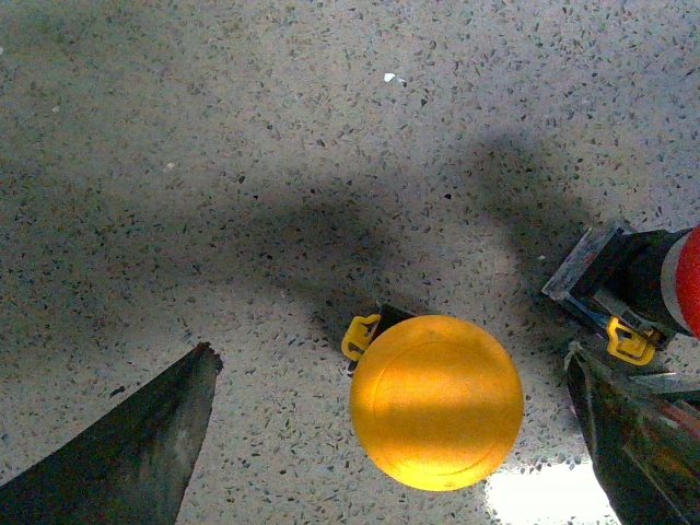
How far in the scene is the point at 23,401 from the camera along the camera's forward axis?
0.571ft

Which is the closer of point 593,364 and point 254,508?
point 593,364

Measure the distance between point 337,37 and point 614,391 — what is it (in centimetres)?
16.7

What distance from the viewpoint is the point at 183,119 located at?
183 mm

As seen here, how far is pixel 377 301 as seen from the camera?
17.1 centimetres

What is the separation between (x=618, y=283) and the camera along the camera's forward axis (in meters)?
0.130

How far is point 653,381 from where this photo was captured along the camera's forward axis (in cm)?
15.7

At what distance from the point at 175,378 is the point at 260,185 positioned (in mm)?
109

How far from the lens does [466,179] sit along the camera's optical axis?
6.83 inches

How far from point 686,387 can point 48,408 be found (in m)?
0.236

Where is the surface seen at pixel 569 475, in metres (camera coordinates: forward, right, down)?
(0.162, 0.082, 0.077)

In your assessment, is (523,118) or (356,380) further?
(523,118)

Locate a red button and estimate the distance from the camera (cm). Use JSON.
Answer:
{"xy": [688, 278], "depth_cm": 9.5}

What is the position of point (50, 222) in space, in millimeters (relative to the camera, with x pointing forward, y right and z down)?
(181, -125, -19)

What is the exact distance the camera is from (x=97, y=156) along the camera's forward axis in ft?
0.599

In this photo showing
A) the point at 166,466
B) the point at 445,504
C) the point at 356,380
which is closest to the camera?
the point at 166,466

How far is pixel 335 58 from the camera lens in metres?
0.182

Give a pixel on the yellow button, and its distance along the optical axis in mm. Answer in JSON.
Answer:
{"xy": [436, 400], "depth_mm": 93}

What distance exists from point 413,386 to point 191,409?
46mm
